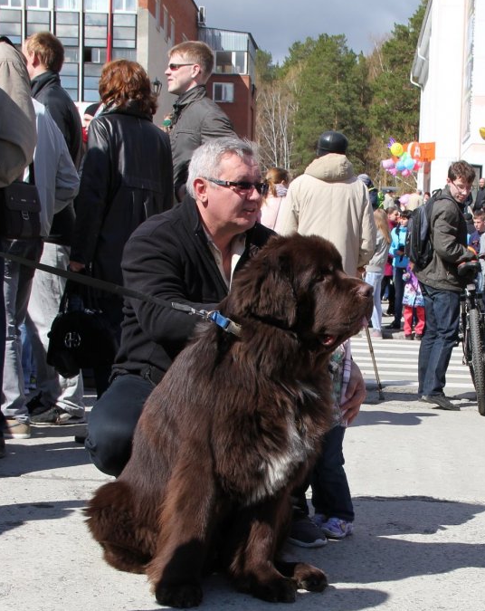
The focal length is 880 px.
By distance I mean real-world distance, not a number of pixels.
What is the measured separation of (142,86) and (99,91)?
294mm

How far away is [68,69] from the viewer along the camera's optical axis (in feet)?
172

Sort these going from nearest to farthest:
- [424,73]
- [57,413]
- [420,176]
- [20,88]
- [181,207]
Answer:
[181,207]
[20,88]
[57,413]
[420,176]
[424,73]

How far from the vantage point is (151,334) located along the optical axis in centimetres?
377

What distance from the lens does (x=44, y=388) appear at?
255 inches

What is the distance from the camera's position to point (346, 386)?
4.05 metres

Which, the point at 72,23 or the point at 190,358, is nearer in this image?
the point at 190,358

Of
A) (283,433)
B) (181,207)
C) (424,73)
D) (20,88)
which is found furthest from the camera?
(424,73)

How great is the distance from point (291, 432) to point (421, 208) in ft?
18.9

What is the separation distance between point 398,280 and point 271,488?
1283 centimetres

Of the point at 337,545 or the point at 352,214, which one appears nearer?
the point at 337,545

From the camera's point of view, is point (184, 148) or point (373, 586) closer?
point (373, 586)

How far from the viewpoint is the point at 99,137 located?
5.87 meters

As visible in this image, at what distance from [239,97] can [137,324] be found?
71.7m

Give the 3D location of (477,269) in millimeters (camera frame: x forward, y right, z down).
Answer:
(8118, 2166, -334)

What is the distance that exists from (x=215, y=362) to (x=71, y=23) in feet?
177

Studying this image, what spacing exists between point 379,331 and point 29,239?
390 inches

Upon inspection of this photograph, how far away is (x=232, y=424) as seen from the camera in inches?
123

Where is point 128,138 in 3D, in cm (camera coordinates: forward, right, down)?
(594, -77, -112)

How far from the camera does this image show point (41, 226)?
572 cm

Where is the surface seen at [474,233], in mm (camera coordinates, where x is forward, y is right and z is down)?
(17001, 4482, -1381)

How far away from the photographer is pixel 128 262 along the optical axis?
3944 mm

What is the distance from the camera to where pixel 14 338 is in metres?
5.91
